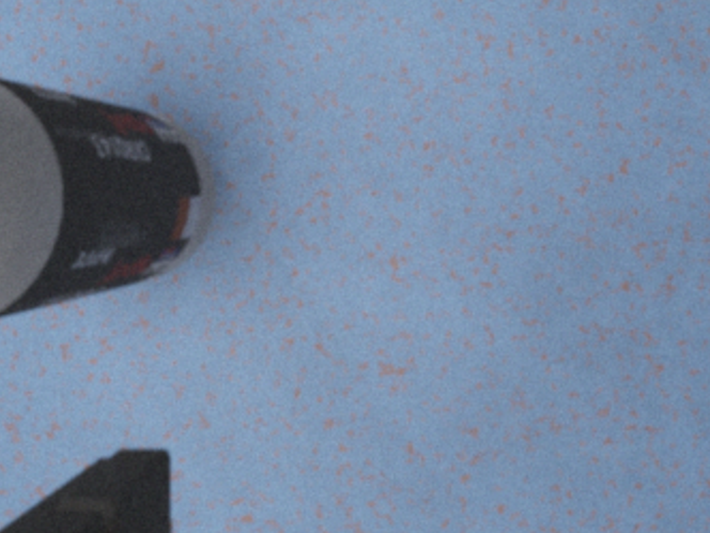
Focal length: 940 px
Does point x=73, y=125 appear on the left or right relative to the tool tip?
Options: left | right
left
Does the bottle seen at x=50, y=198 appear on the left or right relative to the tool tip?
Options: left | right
left
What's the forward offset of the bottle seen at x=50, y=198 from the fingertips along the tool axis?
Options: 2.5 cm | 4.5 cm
4.5 cm
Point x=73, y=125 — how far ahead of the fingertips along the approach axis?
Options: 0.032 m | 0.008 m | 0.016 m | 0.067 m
0.067 m
